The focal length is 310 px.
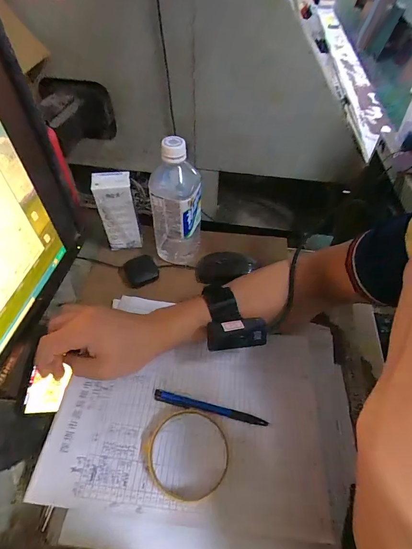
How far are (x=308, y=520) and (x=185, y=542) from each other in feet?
0.39

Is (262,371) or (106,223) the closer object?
(262,371)

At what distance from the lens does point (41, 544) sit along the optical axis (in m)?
0.31

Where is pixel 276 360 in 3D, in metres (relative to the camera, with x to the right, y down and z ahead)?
(0.093, 0.114, 0.412)

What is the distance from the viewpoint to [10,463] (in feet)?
1.11

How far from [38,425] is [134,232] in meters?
0.30

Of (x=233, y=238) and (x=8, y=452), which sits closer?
(x=8, y=452)

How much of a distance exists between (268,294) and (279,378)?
0.351 ft

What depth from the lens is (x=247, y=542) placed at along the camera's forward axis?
0.960 feet

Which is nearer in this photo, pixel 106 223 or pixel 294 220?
pixel 106 223

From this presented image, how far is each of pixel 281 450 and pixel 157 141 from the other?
1.29 metres

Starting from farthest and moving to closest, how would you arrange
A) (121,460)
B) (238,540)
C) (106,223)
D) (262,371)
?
(106,223) → (262,371) → (121,460) → (238,540)

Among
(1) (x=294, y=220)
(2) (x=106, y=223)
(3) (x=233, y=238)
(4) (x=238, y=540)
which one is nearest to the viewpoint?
(4) (x=238, y=540)

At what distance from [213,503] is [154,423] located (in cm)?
9.8

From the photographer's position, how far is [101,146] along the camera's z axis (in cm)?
125.2

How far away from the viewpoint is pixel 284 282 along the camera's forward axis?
1.352ft

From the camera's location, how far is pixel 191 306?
39.0 cm

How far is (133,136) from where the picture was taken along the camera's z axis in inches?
50.60

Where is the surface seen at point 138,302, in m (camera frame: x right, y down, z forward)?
(-0.103, 0.043, 0.474)

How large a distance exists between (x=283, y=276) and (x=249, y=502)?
0.838 ft

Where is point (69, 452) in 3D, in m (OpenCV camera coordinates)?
(-0.142, 0.185, 0.324)

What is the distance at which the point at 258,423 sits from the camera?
1.181 feet

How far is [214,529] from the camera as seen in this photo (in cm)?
29.8
